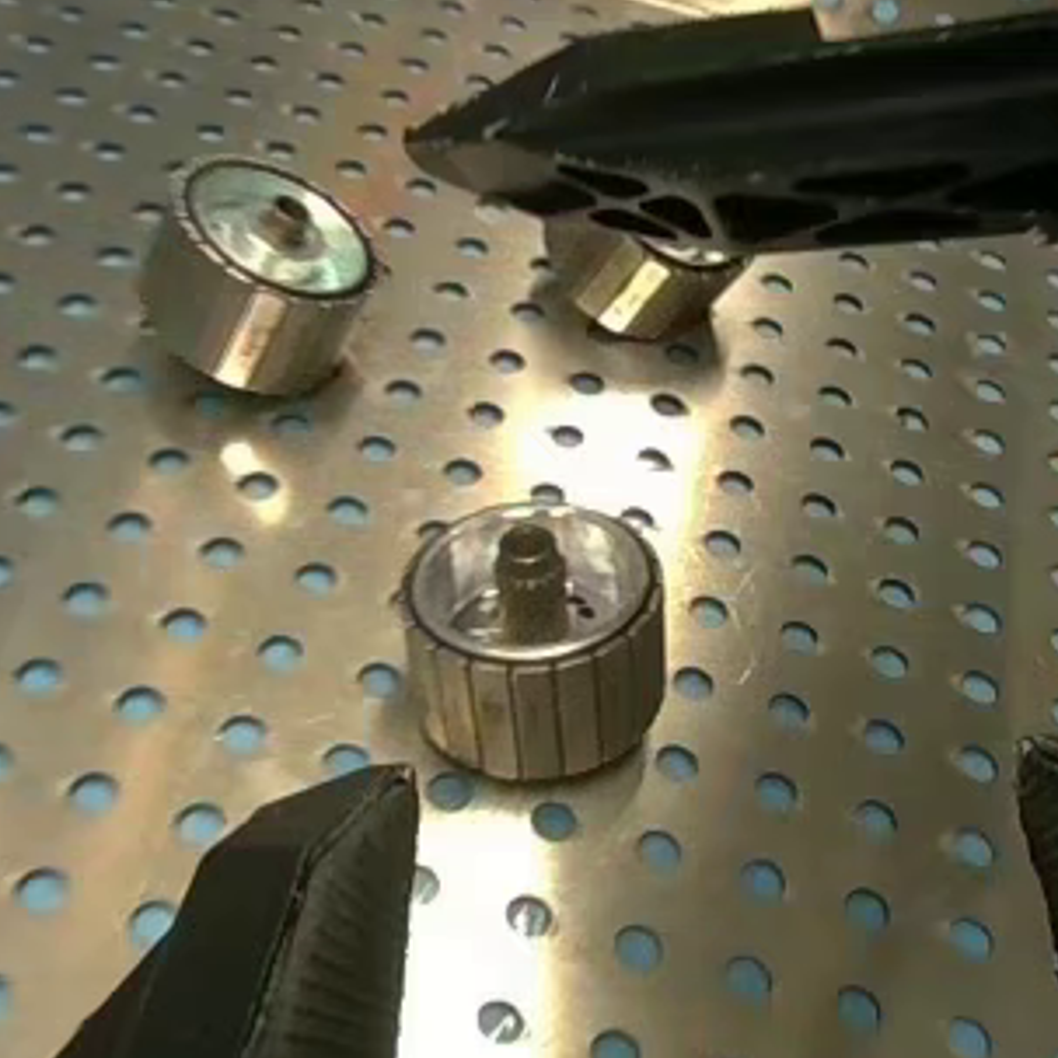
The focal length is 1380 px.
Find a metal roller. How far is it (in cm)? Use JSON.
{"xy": [529, 602], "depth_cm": 17.7}
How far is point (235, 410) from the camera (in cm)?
22.6
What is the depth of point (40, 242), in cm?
24.2
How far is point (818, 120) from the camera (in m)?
0.16
